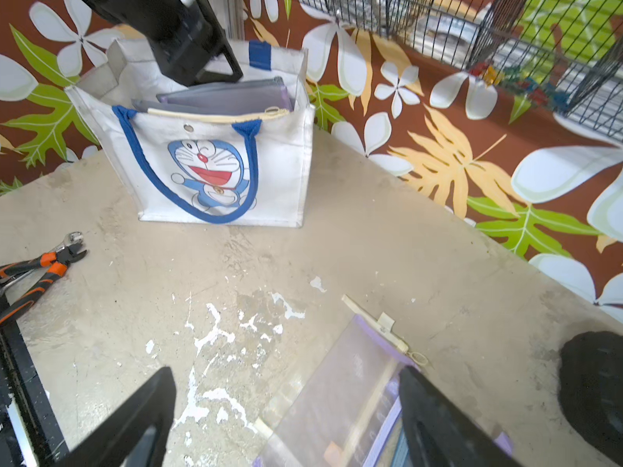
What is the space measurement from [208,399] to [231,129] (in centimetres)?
33.4

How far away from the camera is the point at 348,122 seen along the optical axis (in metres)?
0.658

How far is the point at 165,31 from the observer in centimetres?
23.7

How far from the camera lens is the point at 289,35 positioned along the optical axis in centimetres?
63.0

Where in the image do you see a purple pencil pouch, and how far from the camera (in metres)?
[342,396], 0.372 metres

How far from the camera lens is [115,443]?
0.192ft

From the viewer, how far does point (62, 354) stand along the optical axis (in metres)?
0.343

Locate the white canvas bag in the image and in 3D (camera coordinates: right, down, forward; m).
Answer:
(221, 170), at (-0.141, -0.092, 0.396)

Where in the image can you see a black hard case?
(613, 399)

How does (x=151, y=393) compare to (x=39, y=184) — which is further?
(x=39, y=184)

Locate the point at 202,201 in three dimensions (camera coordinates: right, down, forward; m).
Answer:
(-0.207, -0.057, 0.476)

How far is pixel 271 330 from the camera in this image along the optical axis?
0.405m

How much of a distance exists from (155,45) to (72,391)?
0.418 m

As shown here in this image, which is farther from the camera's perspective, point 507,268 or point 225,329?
point 507,268

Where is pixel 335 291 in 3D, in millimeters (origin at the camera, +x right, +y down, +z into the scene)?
(39, 92, 456)

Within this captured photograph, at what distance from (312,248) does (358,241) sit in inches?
3.62

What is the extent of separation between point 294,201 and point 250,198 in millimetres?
111

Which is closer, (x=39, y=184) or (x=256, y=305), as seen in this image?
(x=256, y=305)

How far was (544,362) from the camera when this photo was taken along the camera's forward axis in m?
0.443

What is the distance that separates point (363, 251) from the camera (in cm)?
50.6
